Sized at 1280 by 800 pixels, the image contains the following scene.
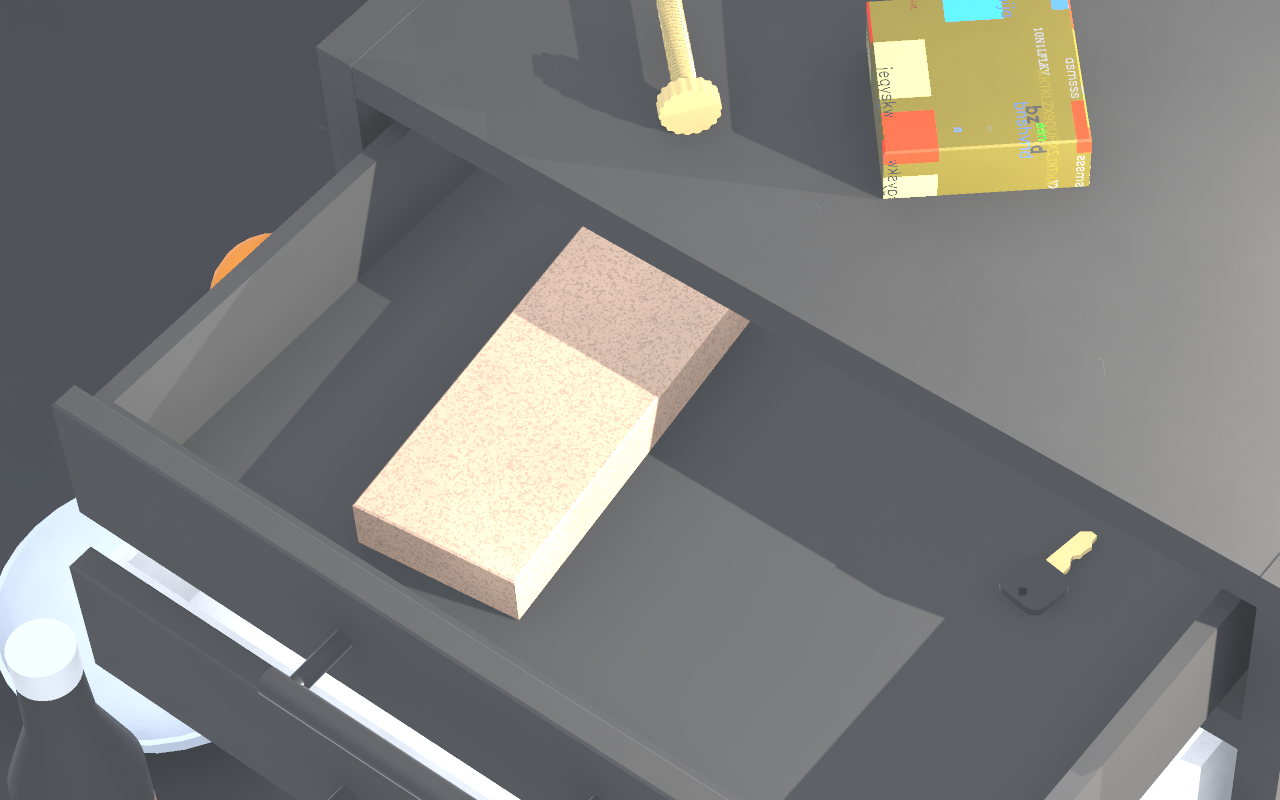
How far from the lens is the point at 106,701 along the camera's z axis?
1831 millimetres

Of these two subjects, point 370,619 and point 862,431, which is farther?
point 862,431

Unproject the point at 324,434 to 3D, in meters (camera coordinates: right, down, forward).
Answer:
(-0.121, 0.013, 1.461)

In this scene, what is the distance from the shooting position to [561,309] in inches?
57.61

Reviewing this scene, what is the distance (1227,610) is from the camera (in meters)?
1.325

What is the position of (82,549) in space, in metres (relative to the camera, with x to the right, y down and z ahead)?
(-0.272, 0.073, 1.863)

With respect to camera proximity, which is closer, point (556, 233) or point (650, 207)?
point (650, 207)

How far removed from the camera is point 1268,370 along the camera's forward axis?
1351 mm

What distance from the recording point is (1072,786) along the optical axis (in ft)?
4.207

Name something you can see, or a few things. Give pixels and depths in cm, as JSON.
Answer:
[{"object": "key", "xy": [1044, 576], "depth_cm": 139.8}]

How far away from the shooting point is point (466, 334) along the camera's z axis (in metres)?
1.489

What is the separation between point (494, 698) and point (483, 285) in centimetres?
24.4

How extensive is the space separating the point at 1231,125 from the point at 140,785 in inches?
21.83

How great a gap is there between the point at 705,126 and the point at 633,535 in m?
0.156

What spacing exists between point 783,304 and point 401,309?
0.187 meters

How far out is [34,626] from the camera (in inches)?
62.22

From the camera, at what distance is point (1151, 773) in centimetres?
134.0

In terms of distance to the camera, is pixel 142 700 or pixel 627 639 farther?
pixel 142 700
